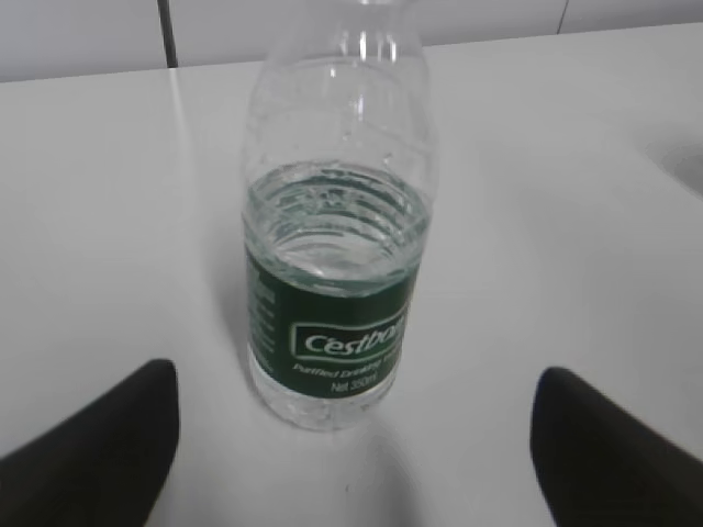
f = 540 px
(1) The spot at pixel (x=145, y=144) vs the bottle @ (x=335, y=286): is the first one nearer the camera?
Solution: no
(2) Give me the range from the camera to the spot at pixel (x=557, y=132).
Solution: roughly 40.6 cm
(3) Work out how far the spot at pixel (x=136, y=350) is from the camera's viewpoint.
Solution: roughly 23.0 cm
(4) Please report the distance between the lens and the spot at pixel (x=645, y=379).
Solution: roughly 23.7 cm
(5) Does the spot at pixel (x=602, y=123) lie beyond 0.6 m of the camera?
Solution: no
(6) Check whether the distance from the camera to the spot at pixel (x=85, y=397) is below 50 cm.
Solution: yes
